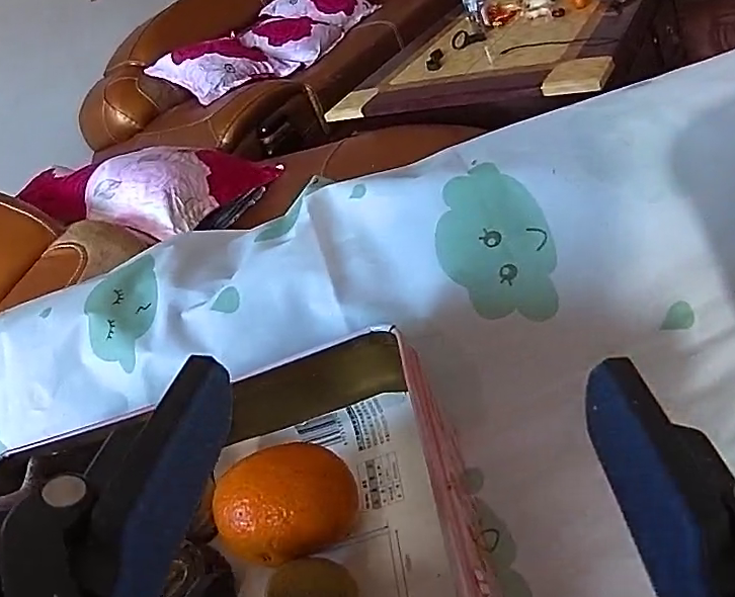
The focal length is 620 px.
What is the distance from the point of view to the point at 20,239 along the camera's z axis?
111.5cm

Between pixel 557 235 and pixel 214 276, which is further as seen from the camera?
pixel 214 276

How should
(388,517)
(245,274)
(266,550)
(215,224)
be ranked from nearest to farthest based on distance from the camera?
(266,550)
(388,517)
(245,274)
(215,224)

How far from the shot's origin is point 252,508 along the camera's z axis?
0.183 m

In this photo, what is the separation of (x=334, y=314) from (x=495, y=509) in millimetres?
100

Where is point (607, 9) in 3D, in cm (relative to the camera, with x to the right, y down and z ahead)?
(66.9, -78.8, 149.8)

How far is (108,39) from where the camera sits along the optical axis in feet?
8.303

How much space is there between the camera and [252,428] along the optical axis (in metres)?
0.243

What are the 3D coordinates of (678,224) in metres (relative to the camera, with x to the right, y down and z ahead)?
(0.116, -0.025, 0.211)

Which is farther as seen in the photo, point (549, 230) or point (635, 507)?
point (549, 230)

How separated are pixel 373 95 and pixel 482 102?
15.00 inches

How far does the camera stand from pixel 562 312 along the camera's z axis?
22.8 centimetres

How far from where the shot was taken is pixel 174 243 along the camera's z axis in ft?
1.041

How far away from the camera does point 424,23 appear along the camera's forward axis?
279.8cm

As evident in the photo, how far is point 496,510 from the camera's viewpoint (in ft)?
0.628

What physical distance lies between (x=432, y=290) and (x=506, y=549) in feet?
0.342

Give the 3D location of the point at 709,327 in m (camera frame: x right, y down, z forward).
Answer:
(0.124, 0.014, 0.204)

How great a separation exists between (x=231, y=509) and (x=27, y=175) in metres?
2.596

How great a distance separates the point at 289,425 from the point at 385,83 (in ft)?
5.127

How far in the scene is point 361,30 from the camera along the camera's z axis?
262.1cm

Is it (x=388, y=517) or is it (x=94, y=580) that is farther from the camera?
(x=388, y=517)

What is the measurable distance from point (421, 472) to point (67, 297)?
20.2cm

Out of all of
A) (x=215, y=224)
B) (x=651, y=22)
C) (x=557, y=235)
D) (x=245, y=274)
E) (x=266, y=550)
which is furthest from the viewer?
(x=651, y=22)
